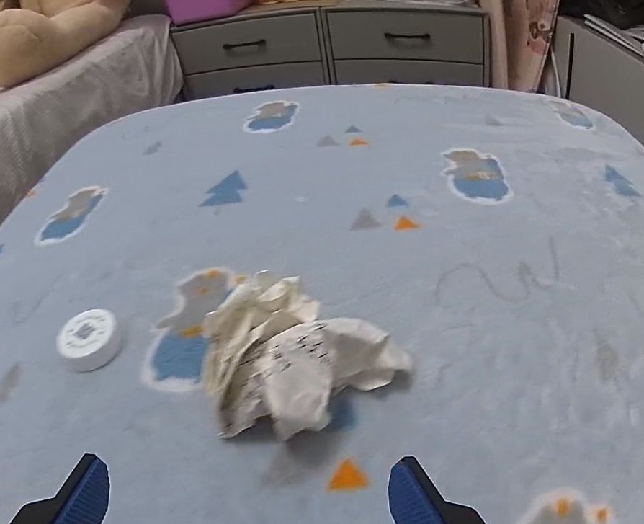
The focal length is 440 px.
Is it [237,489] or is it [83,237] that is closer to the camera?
[237,489]

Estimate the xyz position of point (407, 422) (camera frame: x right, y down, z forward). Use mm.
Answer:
(39, 68, 181)

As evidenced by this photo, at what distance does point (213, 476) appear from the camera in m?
0.166

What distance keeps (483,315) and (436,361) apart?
4.2 centimetres

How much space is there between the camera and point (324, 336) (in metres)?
0.177

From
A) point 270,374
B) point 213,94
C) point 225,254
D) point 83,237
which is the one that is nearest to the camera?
point 270,374

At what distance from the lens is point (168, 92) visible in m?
1.180

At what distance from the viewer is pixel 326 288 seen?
9.77 inches

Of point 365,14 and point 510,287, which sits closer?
point 510,287

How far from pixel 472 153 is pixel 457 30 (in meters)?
0.978

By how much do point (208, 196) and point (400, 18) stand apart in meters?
1.062

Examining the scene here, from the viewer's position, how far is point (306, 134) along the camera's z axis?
0.413 meters

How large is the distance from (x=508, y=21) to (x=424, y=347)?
1340 mm

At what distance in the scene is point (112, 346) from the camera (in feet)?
0.722

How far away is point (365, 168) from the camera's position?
35.3 centimetres

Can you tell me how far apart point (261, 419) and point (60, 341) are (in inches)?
5.10

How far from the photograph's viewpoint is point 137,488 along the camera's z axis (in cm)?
16.1

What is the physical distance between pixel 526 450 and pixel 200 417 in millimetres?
149

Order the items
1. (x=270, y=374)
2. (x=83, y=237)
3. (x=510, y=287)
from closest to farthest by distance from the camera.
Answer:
1. (x=270, y=374)
2. (x=510, y=287)
3. (x=83, y=237)

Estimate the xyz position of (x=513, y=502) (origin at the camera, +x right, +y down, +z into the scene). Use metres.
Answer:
(0.082, 0.091, 0.148)

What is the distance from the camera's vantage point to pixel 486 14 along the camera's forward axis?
1064 mm

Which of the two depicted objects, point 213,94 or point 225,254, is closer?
point 225,254

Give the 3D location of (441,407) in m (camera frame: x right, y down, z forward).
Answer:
(0.055, 0.062, 0.186)
